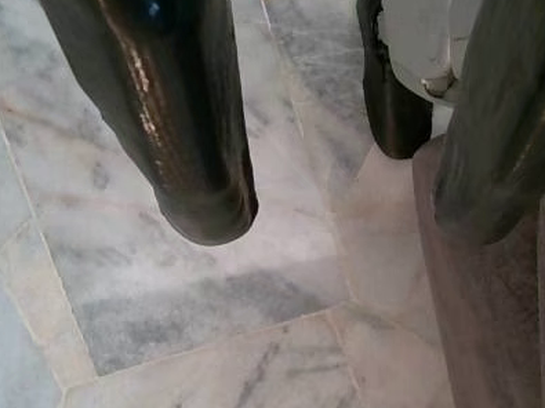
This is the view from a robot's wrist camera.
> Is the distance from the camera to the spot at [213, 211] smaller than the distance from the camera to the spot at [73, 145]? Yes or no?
Yes
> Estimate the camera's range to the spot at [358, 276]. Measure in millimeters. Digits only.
630
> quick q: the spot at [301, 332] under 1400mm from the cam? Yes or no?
Yes
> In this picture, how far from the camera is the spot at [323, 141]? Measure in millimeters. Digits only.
621
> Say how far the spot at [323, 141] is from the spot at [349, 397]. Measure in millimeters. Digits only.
307
